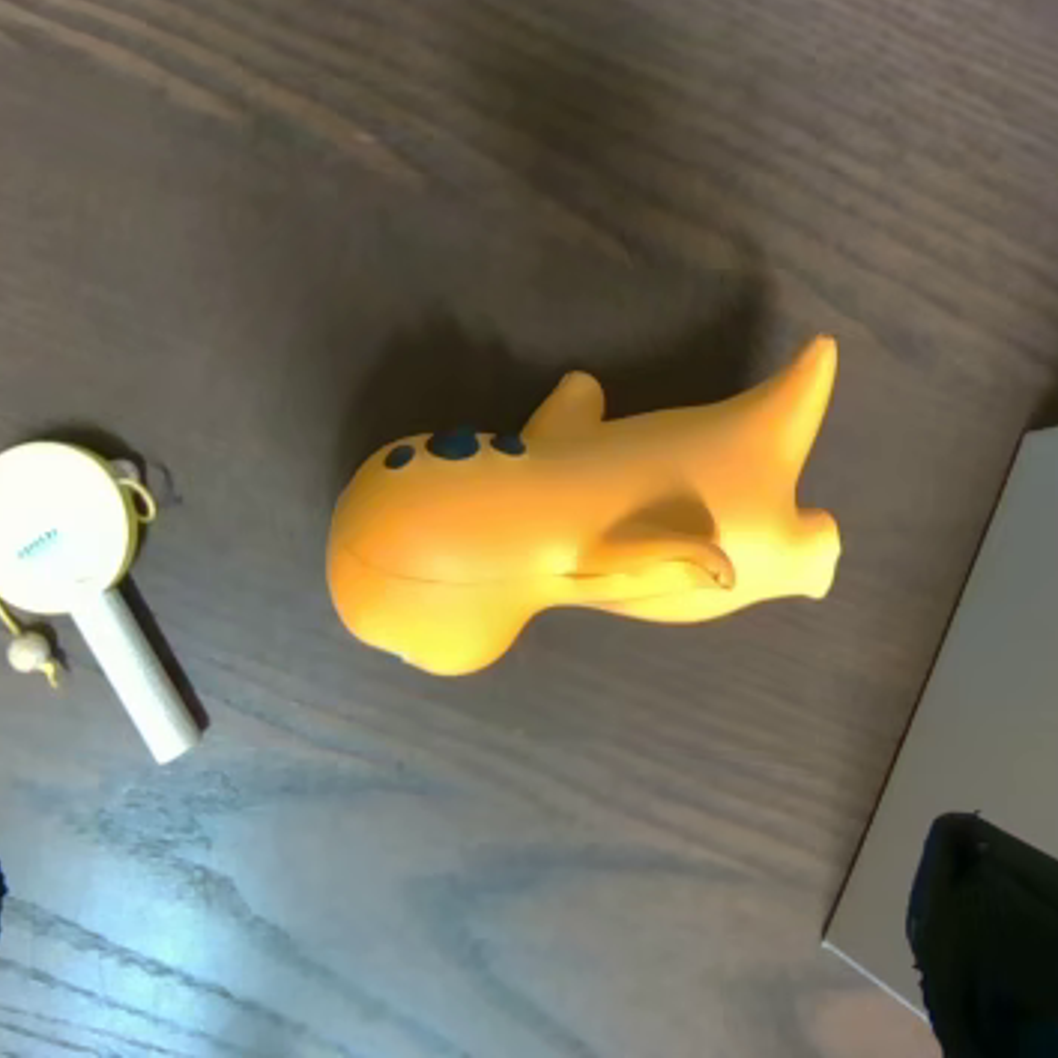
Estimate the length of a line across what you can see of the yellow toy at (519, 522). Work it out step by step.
Actual size: about 13.0 cm
Edge pixels: (330, 563), (803, 461)
Size in the image = sqrt((803 - 330)^2 + (563 - 461)^2) = 484 px
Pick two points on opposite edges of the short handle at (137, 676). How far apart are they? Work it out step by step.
Actual size: about 5.1 cm
Edge pixels: (94, 602), (181, 752)
Size in the image = sqrt((181 - 94)^2 + (752 - 602)^2) = 173 px
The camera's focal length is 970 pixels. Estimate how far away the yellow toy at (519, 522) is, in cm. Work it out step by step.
Distance = focal length * actual size / size in the image = 970 * 13.0 / 484 = 26.1 cm
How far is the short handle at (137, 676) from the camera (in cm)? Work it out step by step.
Distance = focal length * actual size / size in the image = 970 * 5.1 / 173 = 28.6 cm
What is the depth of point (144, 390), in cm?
30.1
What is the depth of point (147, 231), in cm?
30.4
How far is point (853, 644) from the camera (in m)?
0.321
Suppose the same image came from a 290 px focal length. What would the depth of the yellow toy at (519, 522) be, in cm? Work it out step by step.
Distance = focal length * actual size / size in the image = 290 * 13.0 / 484 = 7.8 cm
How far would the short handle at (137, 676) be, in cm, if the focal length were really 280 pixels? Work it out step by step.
Distance = focal length * actual size / size in the image = 280 * 5.1 / 173 = 8.3 cm
